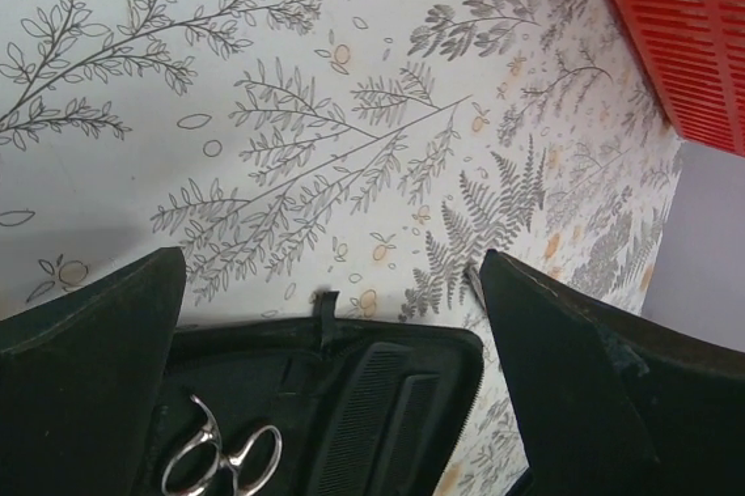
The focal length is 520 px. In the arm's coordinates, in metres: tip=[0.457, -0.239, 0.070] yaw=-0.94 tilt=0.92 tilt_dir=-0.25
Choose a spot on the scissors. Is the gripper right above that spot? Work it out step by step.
Scissors: pixel (231, 462)
Spot straight below the gripper: (238, 218)
Error right in the image ≈ -0.020 m
Error up in the image ≈ -0.088 m
Image right, in the arm's axes = (cos(yaw), sin(yaw)) = (cos(-0.94), sin(-0.94)) = (0.590, -0.808)
Image up, in the arm's axes = (-sin(yaw), cos(yaw)) = (0.808, 0.590)
Move = error right * image right + error up * image up = -0.020 * (0.590, -0.808) + (-0.088) * (0.808, 0.590) = (-0.083, -0.036) m
New position = tip + move = (0.457, -0.239) + (-0.083, -0.036) = (0.374, -0.275) m
Distance to move = sqrt((-0.083)^2 + (-0.036)^2) = 0.090 m
Lined up (within 0.02 m)? 0.090 >= 0.02, so no
